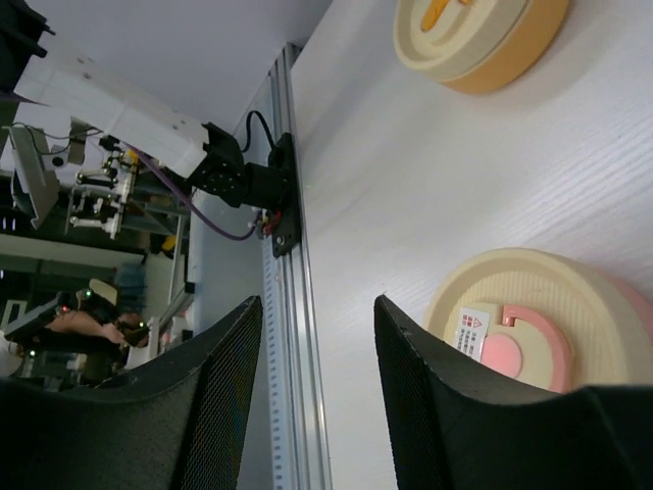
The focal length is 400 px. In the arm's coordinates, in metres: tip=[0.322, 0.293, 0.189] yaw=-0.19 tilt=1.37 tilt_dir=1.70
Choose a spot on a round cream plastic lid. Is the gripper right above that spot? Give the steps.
Round cream plastic lid: at (470, 30)
Going straight down, the gripper lands at: (495, 326)
Error right in the picture ≈ 0.012 m (as if seen from straight overhead; perspective puts the point's pixel left of the landing spot)
Error up in the picture ≈ 0.190 m
Picture right, in the arm's axes = (cos(yaw), sin(yaw)) = (cos(-0.19), sin(-0.19)) = (0.982, -0.189)
Picture up, in the arm's axes = (-sin(yaw), cos(yaw)) = (0.189, 0.982)
Move = error right × picture right + error up × picture up = 0.012 × (0.982, -0.189) + 0.190 × (0.189, 0.982) = (0.048, 0.184) m
Target = tip + move = (0.322, 0.293) + (0.048, 0.184) = (0.370, 0.477) m
Distance to move = √(0.048² + 0.184²) = 0.190 m
Lined up (within 0.02 m)? 0.190 ≥ 0.02, so no
